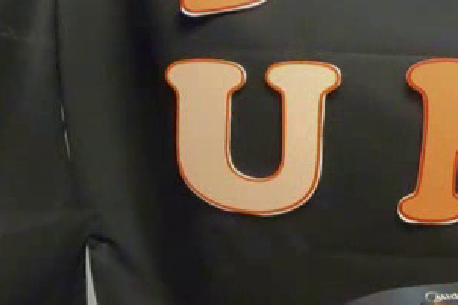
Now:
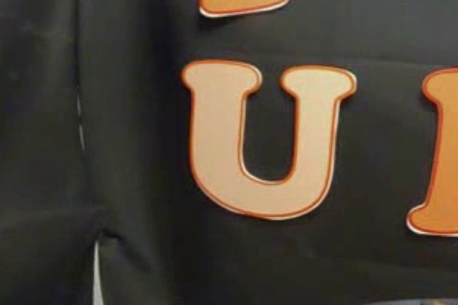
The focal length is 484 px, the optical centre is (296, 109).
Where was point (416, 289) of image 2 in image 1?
[413, 276]
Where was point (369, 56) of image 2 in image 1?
[352, 49]
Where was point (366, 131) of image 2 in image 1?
[352, 123]
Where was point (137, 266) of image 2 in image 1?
[129, 269]
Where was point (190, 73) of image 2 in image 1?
[173, 73]
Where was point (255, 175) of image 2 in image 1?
[244, 172]
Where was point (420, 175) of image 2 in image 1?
[409, 165]
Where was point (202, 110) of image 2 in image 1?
[187, 109]
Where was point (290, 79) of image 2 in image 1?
[274, 75]
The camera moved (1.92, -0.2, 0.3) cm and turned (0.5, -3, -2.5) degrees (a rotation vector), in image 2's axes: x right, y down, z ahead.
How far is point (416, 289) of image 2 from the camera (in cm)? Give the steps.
In image 1: (413, 276)
Lens distortion: too large to triangulate
Depth by eye ≈ 77.2 cm
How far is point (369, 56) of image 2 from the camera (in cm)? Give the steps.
In image 1: (352, 49)
Lens distortion: too large to triangulate
Depth by eye ≈ 81.5 cm
